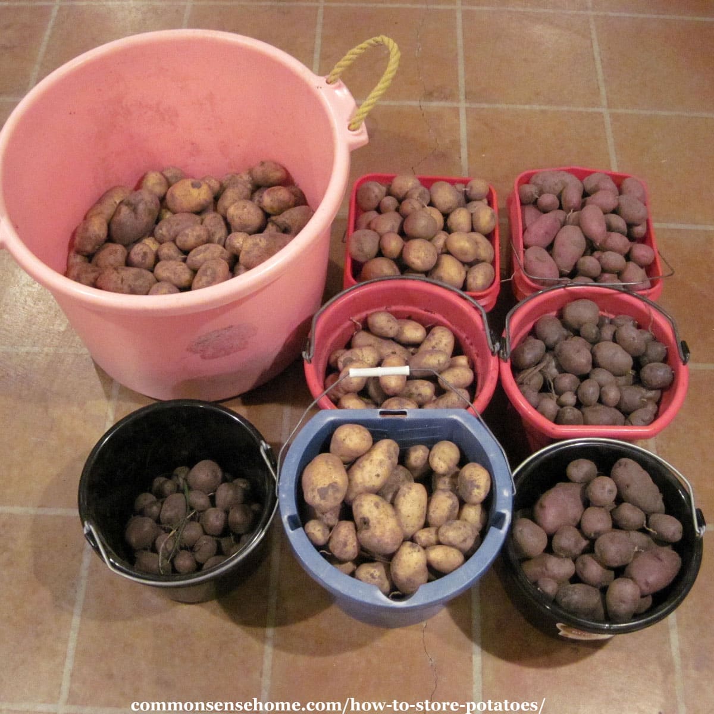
Farther one, the red plastic bucket near (403, 306) or the yellow potato near (372, 469)? Answer: The red plastic bucket, by depth.
Is point (300, 40) or the black plastic bucket near (604, 457) the nearer one? Answer: The black plastic bucket near (604, 457) is nearer the lens.
From where this photo was taken, how far away is the blue plastic bucket near (406, 437)? Answer: Approximately 4.4 ft.
Report the depth value at point (97, 96). Answer: That's 4.8 ft.
Is the gap between the camera and point (203, 365) smaller than 2.4 ft? (yes/no) Answer: no
